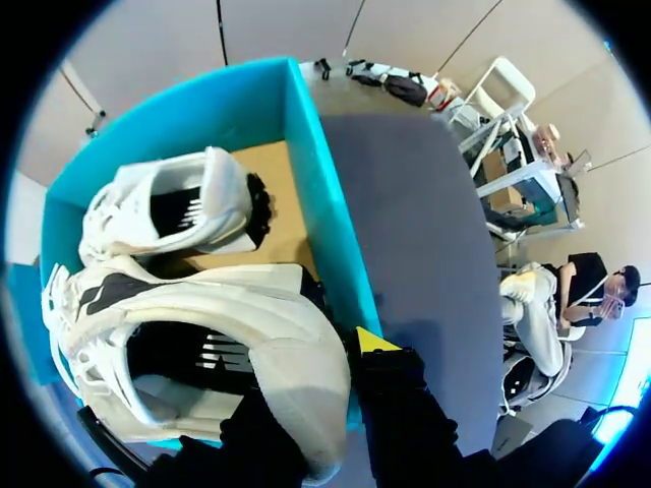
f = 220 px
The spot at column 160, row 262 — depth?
Maybe 20.5 cm.
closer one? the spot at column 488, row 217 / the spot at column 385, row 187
It's the spot at column 385, row 187.
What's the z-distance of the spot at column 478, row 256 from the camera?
Estimated at 31.5 cm.
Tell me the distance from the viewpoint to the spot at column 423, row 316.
The spot at column 423, row 316 sits about 28.0 cm away.
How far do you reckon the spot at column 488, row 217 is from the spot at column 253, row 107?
My estimate is 129.9 cm.
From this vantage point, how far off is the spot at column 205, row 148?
Looks like 20.6 cm.
